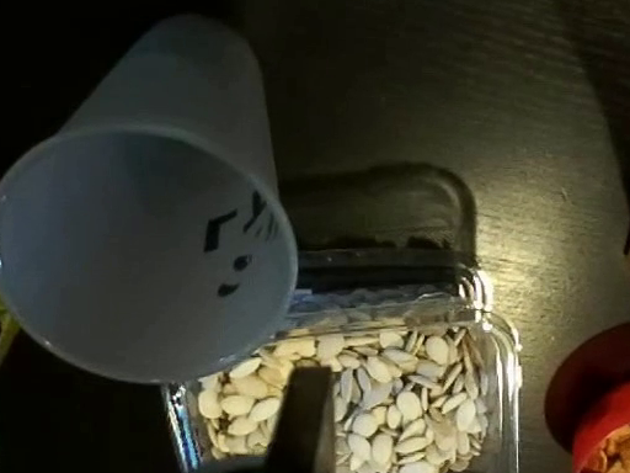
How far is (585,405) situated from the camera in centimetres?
56.1

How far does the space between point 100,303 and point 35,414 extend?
256mm

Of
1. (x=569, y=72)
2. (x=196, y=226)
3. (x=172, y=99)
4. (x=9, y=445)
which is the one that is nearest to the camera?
(x=172, y=99)

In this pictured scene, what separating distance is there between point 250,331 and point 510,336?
18.4 centimetres

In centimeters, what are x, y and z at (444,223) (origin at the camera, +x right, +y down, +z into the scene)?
(7.2, -0.7, 49.4)

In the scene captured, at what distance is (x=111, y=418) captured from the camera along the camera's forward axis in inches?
22.22

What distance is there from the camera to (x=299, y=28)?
1.448ft

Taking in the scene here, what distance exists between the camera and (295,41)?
0.44 m

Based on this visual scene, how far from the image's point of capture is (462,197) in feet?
1.59

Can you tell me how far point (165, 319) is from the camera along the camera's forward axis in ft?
1.13

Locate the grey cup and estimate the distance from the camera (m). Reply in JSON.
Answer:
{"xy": [197, 81], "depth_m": 0.328}

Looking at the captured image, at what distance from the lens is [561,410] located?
0.56 meters

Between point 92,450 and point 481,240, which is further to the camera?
point 92,450

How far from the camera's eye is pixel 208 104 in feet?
1.02

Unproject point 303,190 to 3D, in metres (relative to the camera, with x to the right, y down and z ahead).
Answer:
(-0.006, -0.024, 0.485)

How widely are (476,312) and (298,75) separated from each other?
0.491 ft

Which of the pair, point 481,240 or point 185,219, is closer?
point 185,219

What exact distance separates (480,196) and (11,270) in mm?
261
